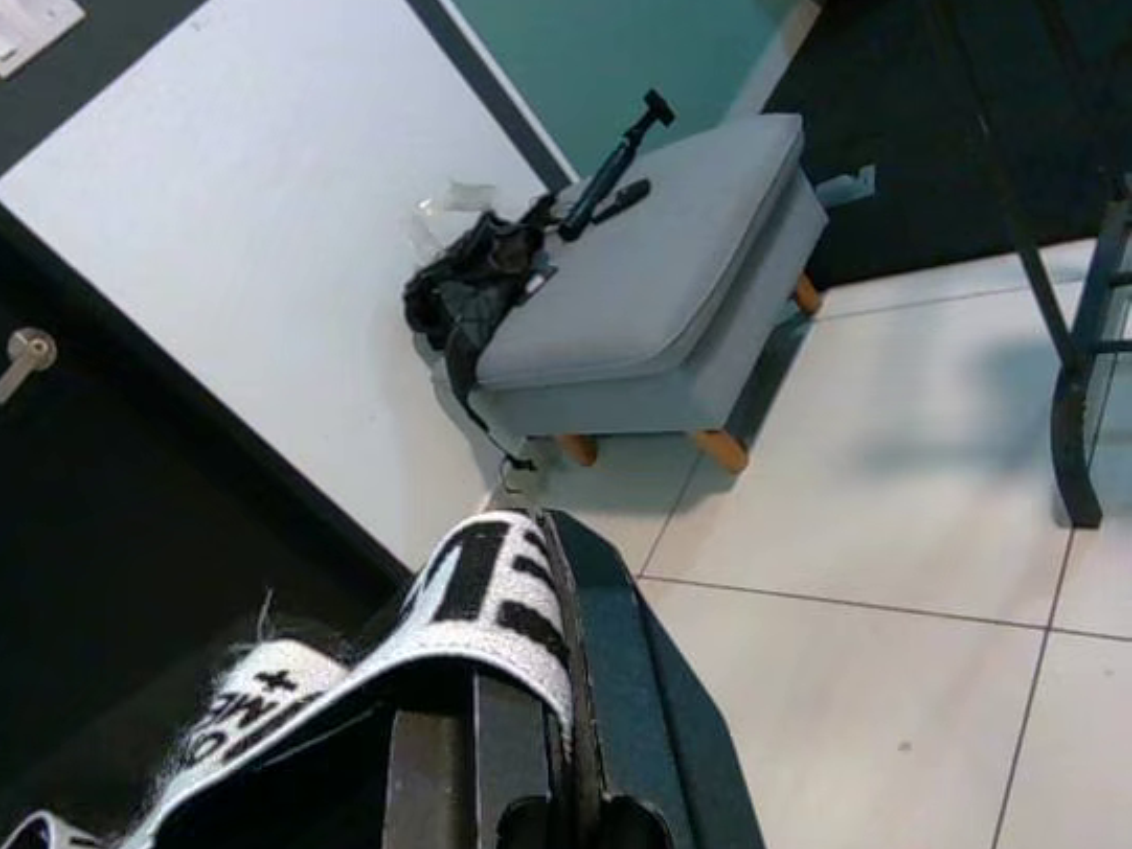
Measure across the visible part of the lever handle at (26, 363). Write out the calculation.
True span ≈ 9.6 cm
Edges: (14, 393), (40, 329)
Apparent span = sqrt((40 - 14)^2 + (393 - 329)^2) = 69 px
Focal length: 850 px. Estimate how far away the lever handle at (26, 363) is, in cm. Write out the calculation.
Distance = focal length * true span / apparent span = 850 * 9.6 / 69 = 118.3 cm
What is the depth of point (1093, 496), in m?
0.85
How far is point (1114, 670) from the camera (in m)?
0.79
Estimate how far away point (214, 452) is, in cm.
129.5
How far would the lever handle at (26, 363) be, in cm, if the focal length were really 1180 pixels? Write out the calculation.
Distance = focal length * true span / apparent span = 1180 * 9.6 / 69 = 164.2 cm
